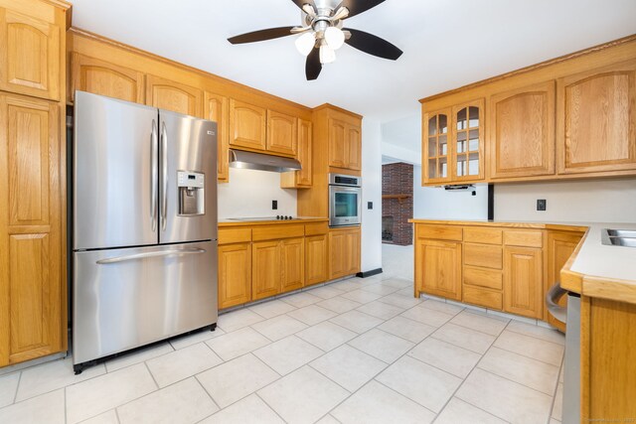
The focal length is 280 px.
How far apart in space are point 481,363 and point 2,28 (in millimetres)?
3685

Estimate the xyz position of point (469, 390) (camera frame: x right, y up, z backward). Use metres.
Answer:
(0.87, -1.03, -1.59)

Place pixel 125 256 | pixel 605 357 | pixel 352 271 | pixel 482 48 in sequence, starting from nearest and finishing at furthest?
pixel 605 357 → pixel 125 256 → pixel 482 48 → pixel 352 271

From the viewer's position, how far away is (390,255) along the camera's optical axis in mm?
6055

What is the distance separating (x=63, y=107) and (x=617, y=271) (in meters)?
2.80

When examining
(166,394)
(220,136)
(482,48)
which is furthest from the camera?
(220,136)

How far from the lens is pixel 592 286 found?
0.59 metres

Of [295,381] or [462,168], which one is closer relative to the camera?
[295,381]

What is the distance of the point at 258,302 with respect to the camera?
3031 millimetres

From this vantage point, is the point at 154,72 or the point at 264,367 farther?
the point at 154,72

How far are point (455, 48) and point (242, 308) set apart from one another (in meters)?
3.12

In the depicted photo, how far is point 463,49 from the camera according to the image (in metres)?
2.33

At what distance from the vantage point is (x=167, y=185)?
2068 mm

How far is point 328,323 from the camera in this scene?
8.22ft

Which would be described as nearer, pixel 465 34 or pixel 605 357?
pixel 605 357

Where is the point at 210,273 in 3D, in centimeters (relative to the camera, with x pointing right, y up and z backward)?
(-91, -52, -233)

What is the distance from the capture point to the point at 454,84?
2.99 m

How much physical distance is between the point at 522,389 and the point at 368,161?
3.27m

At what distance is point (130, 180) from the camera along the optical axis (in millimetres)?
1928

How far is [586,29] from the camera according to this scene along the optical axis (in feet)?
6.79

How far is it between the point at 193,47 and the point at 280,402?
107 inches

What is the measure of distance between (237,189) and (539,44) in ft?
10.5

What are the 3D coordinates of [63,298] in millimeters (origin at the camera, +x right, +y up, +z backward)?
(-1699, -576, -1845)
